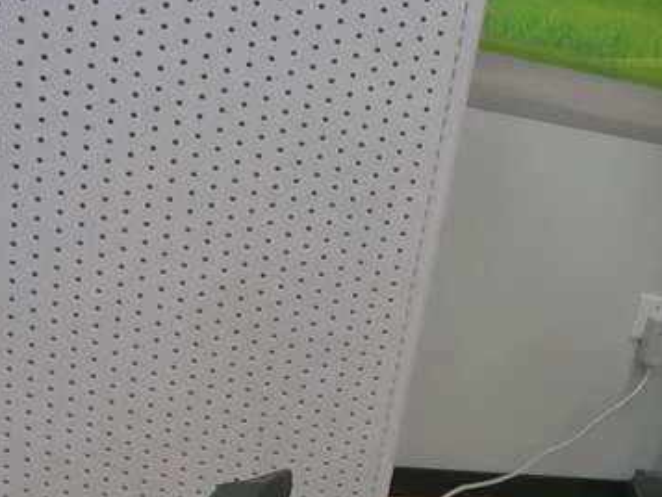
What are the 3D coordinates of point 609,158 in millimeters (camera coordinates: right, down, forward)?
(455, -148, 1168)

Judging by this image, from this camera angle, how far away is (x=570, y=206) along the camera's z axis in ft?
3.880

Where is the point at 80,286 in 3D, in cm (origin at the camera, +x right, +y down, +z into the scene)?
(-21.0, 3.4, 65.1)

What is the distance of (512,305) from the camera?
47.83 inches

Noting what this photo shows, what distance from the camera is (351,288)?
674mm

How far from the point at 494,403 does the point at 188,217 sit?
79.3cm

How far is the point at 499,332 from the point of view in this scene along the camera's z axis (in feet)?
4.020

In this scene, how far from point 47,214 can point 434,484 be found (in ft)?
2.899

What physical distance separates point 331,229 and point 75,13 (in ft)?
0.844

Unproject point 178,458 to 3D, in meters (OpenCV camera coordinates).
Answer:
(-0.142, 0.199, 0.697)

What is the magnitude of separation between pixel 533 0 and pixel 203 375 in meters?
0.768

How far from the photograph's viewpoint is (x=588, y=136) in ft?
3.795

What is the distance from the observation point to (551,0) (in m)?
1.102

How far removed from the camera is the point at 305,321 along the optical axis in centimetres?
67.7

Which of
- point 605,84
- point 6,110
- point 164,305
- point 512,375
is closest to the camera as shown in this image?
point 6,110

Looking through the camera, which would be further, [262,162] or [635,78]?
[635,78]

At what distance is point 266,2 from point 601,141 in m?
0.735

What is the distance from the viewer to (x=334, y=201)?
0.653 metres

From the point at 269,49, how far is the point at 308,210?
13.5cm

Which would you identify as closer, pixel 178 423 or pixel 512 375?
pixel 178 423

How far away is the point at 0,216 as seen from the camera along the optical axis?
2.074 ft

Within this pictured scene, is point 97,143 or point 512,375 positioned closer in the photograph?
point 97,143

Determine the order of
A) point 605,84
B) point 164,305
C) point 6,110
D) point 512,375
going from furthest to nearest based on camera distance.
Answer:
point 512,375 → point 605,84 → point 164,305 → point 6,110
